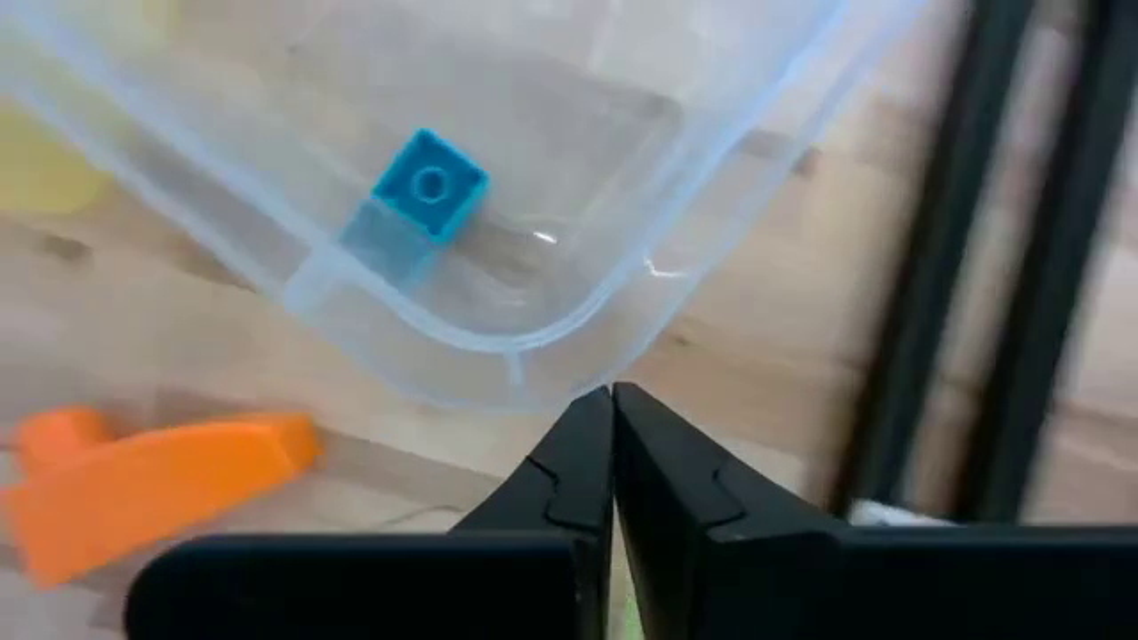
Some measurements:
Check whether the width of the small blue block is under 7 cm. (Y/N) -> Y.
Looking at this photo, what's the depth of the small blue block (cm)? -> 22.1 cm.
